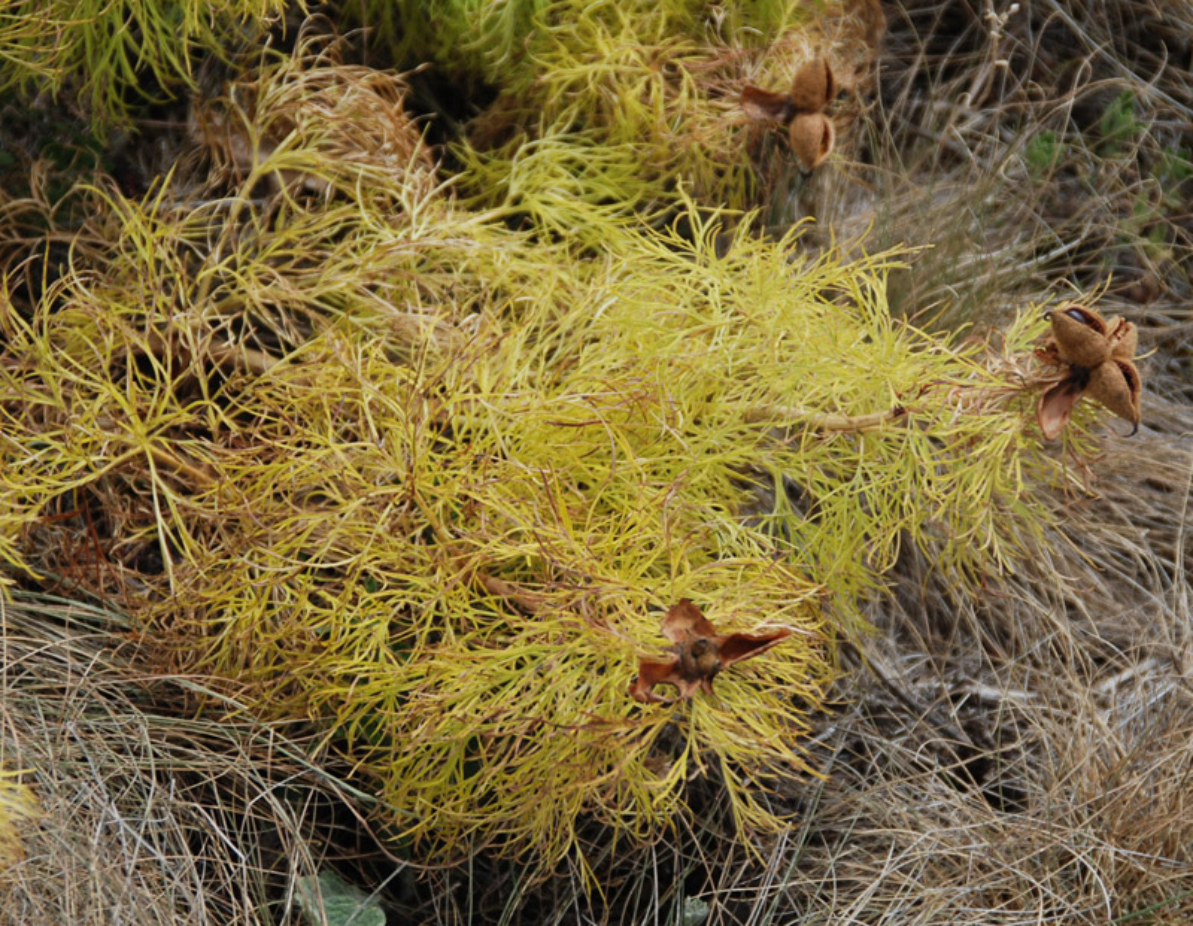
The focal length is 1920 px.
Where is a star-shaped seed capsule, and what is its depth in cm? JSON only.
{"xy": [695, 653], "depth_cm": 59.9}
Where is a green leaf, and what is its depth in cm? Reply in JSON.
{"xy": [337, 902], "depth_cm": 71.6}
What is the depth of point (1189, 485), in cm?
85.2
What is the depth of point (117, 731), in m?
0.716
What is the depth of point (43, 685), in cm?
71.5
